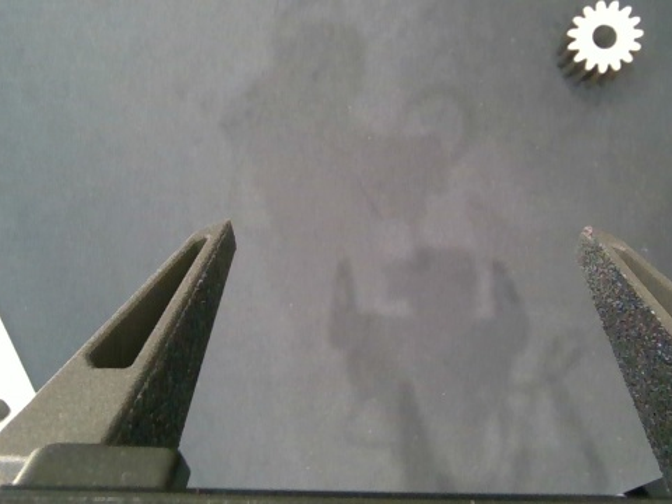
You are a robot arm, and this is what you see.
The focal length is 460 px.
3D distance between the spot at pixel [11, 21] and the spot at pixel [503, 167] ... 37 cm
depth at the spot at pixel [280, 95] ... 32 cm
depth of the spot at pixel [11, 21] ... 35 cm
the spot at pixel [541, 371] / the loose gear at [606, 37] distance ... 22 cm
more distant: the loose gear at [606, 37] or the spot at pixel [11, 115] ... the spot at pixel [11, 115]
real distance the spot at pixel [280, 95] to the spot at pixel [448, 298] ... 18 cm
